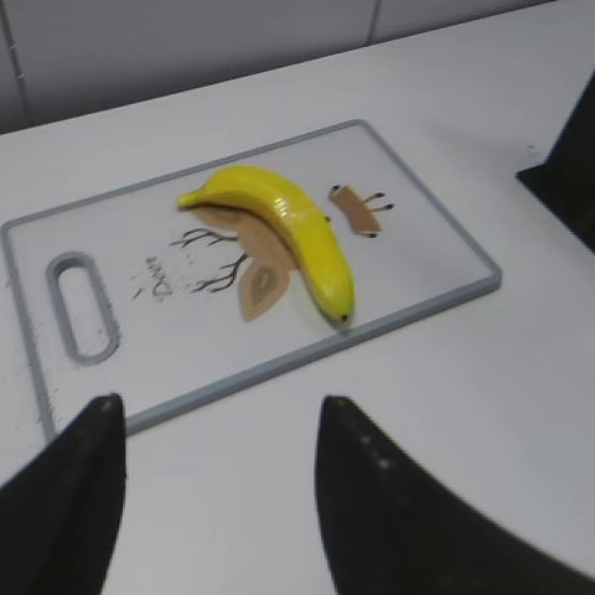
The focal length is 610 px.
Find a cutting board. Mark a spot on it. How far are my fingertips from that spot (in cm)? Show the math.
Where the fingertips would meet: pixel (221, 445), depth ≈ 12.0 cm
Cutting board: pixel (128, 312), depth ≈ 46.9 cm
Ahead = object depth − fingertip depth = 46.9 − 12.0 = 34.9 cm
Right of the fingertips ≈ -6.5 cm
Down from the fingertips ≈ -0.7 cm
Distance = √(ahead² + right² + down²) = √(34.9² + (-6.5)² + (-0.7)²) = 35.5 cm
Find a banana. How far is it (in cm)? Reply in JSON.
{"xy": [252, 189], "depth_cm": 49.4}
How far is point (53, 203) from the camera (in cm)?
55.0
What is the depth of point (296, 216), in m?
0.471
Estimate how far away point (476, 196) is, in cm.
52.1
